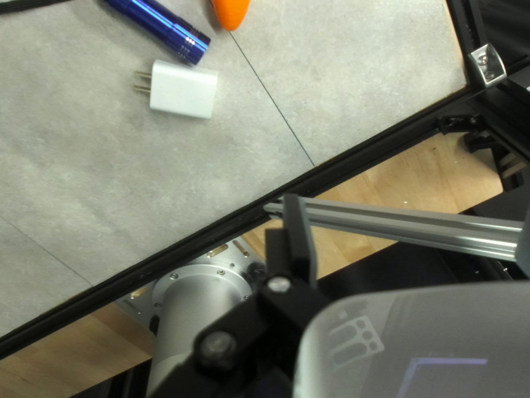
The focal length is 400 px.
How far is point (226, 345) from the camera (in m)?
0.094
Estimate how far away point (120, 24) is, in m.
0.317
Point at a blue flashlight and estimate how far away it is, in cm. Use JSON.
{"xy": [176, 40], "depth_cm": 30.8}
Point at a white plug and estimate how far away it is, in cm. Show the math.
Location: (181, 90)
Opposite edges: (170, 112), (179, 65)
Apparent span = √((179 − 170)² + (112 − 65)²) = 48 px
True span ≈ 3.9 cm
Depth = focal length × true span ÷ apparent span = 400 × 3.9 ÷ 48 = 32.5 cm
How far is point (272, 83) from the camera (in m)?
0.353
